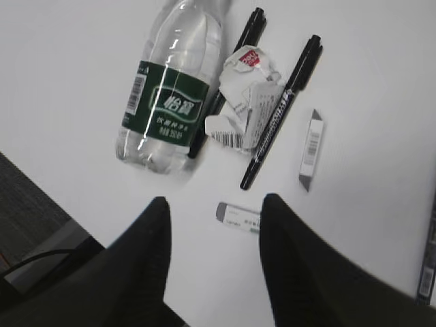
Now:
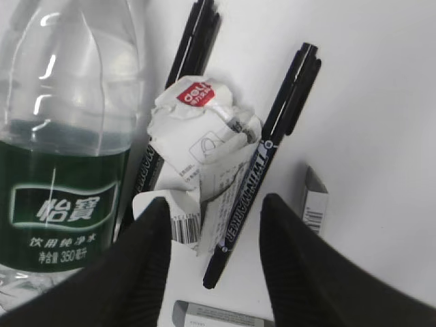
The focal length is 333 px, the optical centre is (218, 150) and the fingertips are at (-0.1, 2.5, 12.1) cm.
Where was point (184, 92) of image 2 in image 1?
[243, 57]
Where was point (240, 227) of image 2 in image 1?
[268, 146]
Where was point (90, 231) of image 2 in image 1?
[186, 124]
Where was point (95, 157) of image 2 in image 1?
[196, 79]
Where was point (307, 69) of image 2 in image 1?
[314, 48]
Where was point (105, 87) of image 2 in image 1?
[206, 40]
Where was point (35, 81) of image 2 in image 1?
[173, 33]
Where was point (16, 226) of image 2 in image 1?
[151, 109]
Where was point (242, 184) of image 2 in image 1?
[271, 117]
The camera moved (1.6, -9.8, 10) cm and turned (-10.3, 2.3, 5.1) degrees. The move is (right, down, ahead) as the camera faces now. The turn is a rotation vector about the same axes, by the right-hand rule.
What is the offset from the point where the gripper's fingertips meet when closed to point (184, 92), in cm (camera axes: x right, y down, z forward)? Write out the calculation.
Match in image 1: (243, 57)
Lens distortion: small
Corrected for the turn = (243, 57) rotated by (10.3, -2.3, -5.1) degrees = (219, -13)
Disparity in y = -13 − 92 = -105 px
Pixels from centre = -13 − 150 = -163 px
Depth = (focal length × move down − pixels from centre × move ahead) / disparity = (333 × (-9.8) − (-163) × 10) / (-105) = (-3263.4 − (-1630)) / (-105) = -1633.4 / (-105) = 15.6 cm
Right of the camera = (x − centre x) × depth / focal length = (184 − 218) × 15.6 / 333 = -1.6 cm
Down from the camera = (y − centre y) × depth / focal length = (92 − 150) × 15.6 / 333 = -2.7 cm
From the fingertips = (right, down, depth) − fingertips = (-1.6, -2.7, 15.6) − (-0.1, 2.5, 12.1) = (-1.5, -5.2, 3.5) cm
Between the fingers? no
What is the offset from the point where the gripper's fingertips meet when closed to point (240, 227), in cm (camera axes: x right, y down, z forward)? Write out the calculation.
Match in image 1: (268, 146)
Lens distortion: small
Corrected for the turn = (268, 146) rotated by (10.3, -2.3, -5.1) degrees = (252, 82)
Disparity in y = 82 − 227 = -145 px
Pixels from centre = 82 − 150 = -68 px
Depth = (focal length × move down − pixels from centre × move ahead) / disparity = (333 × (-9.8) − (-68) × 10) / (-145) = (-3263.4 − (-680)) / (-145) = -2583.4 / (-145) = 17.8 cm
Right of the camera = (x − centre x) × depth / focal length = (240 − 218) × 17.8 / 333 = 1.2 cm
Down from the camera = (y − centre y) × depth / focal length = (227 − 150) × 17.8 / 333 = 4.1 cm
From the fingertips = (right, down, depth) − fingertips = (1.2, 4.1, 17.8) − (-0.1, 2.5, 12.1) = (1.3, 1.6, 5.7) cm
Between the fingers? no
